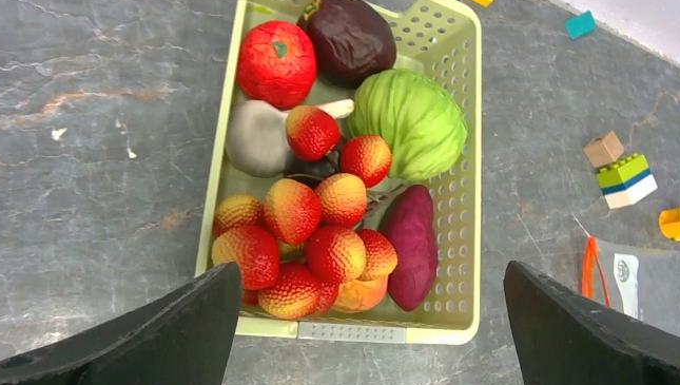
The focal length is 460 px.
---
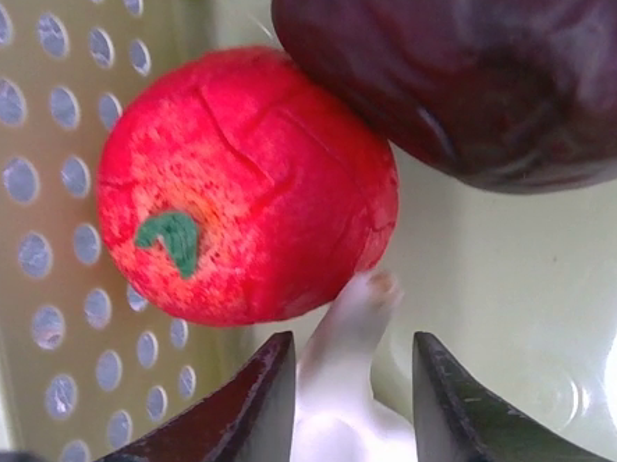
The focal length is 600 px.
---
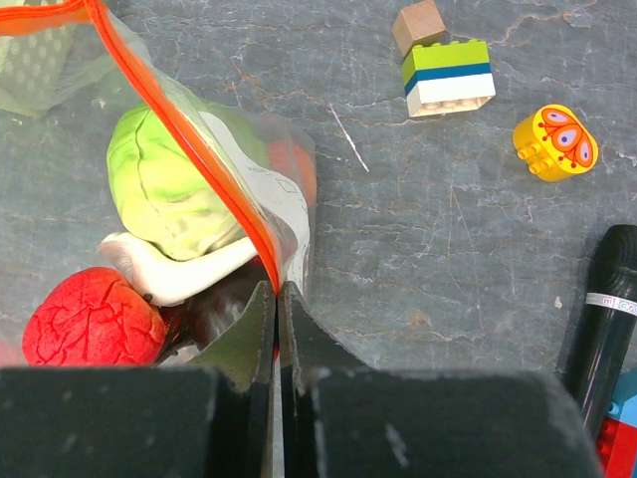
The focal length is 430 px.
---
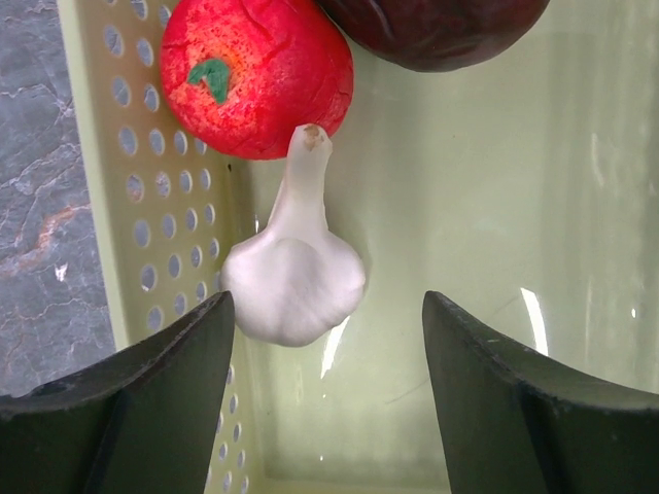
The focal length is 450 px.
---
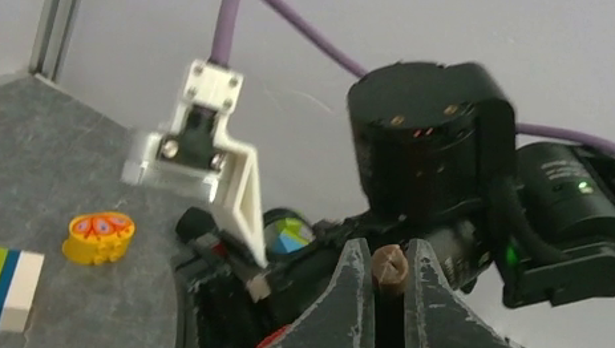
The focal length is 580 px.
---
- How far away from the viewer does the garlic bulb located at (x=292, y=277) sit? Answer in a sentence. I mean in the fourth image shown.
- The picture puts the garlic bulb located at (x=292, y=277) at a depth of 183 mm.
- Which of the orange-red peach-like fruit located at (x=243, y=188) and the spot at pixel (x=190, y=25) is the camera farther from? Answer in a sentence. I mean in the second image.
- Depth comparison of the orange-red peach-like fruit located at (x=243, y=188) and the spot at pixel (x=190, y=25): the farther is the spot at pixel (x=190, y=25).
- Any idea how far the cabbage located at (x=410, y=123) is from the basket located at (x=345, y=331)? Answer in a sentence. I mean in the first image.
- Between the cabbage located at (x=410, y=123) and the basket located at (x=345, y=331), the distance is 158 mm.
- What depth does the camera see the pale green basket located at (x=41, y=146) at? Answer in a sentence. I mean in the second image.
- In camera coordinates, the pale green basket located at (x=41, y=146) has a depth of 129 mm.
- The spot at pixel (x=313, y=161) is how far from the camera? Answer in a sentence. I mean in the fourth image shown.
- The spot at pixel (x=313, y=161) has a depth from the camera of 144 mm.
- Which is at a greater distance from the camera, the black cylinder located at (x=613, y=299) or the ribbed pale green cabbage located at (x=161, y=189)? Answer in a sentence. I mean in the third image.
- From the camera's viewpoint, the farther of the black cylinder located at (x=613, y=299) and the ribbed pale green cabbage located at (x=161, y=189) is the black cylinder.
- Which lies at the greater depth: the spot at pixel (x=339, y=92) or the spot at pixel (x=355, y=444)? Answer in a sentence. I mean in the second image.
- In terms of distance to the camera, between the spot at pixel (x=339, y=92) and the spot at pixel (x=355, y=444) the larger belongs to the spot at pixel (x=355, y=444).
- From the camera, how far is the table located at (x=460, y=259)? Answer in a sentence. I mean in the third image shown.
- The table located at (x=460, y=259) appears at a camera distance of 383 mm.
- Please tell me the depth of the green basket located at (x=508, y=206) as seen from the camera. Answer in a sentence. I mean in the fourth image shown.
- The depth of the green basket located at (x=508, y=206) is 188 mm.
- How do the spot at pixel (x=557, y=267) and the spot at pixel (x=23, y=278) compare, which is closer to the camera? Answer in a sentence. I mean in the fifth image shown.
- Comparing the spot at pixel (x=557, y=267) with the spot at pixel (x=23, y=278), the nearer to the camera is the spot at pixel (x=557, y=267).
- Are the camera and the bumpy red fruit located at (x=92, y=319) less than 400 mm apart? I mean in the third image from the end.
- yes
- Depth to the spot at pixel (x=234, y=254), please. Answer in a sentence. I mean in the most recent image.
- In camera coordinates, the spot at pixel (x=234, y=254) has a depth of 249 mm.
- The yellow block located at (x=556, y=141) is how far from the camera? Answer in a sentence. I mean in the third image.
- The yellow block located at (x=556, y=141) appears at a camera distance of 369 mm.
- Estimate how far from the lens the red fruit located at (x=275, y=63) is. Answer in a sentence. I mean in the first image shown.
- The red fruit located at (x=275, y=63) sits 344 mm from the camera.
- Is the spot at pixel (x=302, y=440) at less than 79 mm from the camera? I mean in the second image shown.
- no
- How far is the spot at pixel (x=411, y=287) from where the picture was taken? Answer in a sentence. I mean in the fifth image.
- Measured from the camera, the spot at pixel (x=411, y=287) is 107 mm away.
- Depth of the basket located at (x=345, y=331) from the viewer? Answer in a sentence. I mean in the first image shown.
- From where the picture was taken, the basket located at (x=345, y=331) is about 297 mm away.
